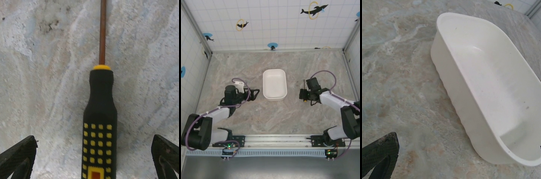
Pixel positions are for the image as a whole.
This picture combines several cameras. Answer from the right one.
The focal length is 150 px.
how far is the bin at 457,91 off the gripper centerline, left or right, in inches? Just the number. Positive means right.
-0.6
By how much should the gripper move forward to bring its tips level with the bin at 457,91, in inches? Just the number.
4.1
